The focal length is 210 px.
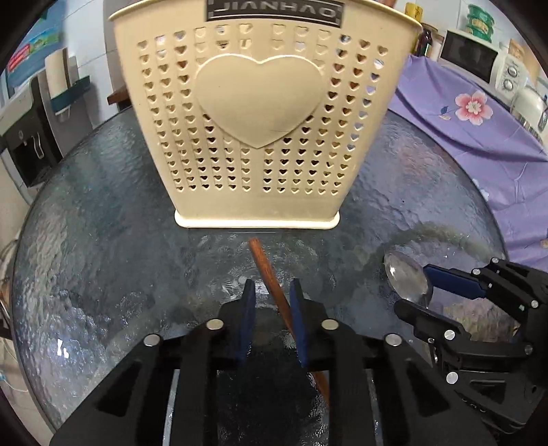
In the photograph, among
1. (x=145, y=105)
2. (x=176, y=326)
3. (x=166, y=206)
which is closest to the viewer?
(x=145, y=105)

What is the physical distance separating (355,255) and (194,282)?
119 millimetres

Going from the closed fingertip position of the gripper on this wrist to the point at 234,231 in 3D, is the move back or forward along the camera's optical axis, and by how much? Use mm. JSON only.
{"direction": "forward", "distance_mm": 29}

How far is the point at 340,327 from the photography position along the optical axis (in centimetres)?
7.6

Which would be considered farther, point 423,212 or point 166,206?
point 423,212

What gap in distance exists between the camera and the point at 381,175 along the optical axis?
0.22 metres

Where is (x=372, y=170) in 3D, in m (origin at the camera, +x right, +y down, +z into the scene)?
(0.119, -0.072, 0.225)

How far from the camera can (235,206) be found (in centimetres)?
14.1

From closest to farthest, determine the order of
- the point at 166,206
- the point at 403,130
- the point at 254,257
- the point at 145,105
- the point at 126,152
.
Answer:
1. the point at 145,105
2. the point at 254,257
3. the point at 166,206
4. the point at 126,152
5. the point at 403,130

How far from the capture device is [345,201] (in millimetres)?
187

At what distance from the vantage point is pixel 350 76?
0.225ft

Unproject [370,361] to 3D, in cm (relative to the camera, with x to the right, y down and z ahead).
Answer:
(3.8, 5.1, 6.4)

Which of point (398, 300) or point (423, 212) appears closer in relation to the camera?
point (398, 300)

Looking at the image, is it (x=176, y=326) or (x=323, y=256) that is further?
(x=323, y=256)

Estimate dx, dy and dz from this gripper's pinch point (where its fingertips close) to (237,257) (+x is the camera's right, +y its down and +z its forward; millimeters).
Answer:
(-25, -16, 16)

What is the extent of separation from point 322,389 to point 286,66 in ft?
0.54

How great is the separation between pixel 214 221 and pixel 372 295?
12.8cm

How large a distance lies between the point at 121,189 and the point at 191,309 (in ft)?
0.52

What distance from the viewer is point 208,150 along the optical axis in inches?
4.06

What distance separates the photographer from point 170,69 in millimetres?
62

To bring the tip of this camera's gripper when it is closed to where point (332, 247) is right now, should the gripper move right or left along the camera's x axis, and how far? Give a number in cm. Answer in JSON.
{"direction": "right", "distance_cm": 4.5}

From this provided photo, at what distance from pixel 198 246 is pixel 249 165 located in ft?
0.24

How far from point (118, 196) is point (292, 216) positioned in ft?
0.59

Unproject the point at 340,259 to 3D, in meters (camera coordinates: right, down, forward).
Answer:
(0.050, 0.021, 0.151)

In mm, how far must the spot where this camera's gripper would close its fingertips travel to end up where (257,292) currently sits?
12

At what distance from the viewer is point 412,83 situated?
0.55 m

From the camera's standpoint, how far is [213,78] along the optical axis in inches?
2.71
